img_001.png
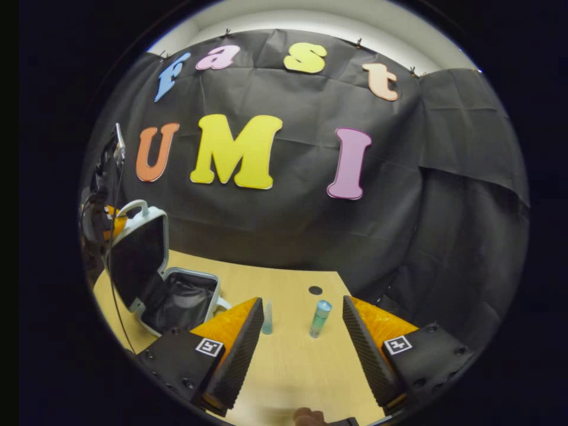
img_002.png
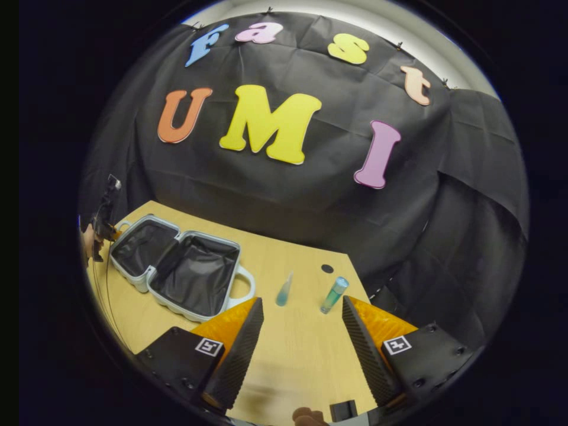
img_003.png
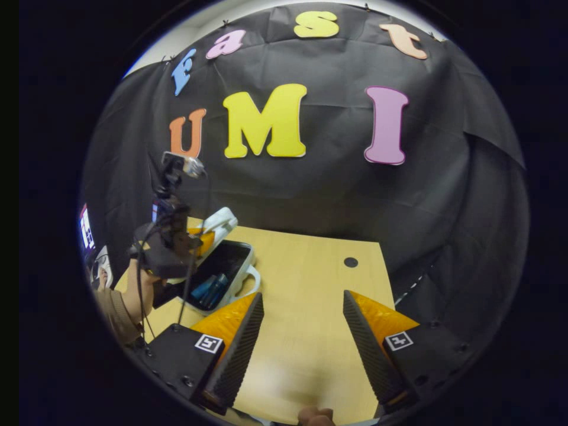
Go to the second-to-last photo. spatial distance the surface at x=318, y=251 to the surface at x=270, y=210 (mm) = 300
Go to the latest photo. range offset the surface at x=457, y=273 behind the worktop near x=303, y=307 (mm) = 115
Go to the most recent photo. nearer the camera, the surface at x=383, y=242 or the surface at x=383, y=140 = surface at x=383, y=140
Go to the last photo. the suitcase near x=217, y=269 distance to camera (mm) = 617
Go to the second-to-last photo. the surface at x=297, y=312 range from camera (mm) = 494
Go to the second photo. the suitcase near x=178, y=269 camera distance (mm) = 508
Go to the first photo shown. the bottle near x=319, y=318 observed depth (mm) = 395
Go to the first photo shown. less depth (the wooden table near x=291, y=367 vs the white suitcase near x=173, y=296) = wooden table
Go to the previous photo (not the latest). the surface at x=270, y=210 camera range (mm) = 812
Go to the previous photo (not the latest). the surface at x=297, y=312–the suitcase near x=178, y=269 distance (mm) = 389
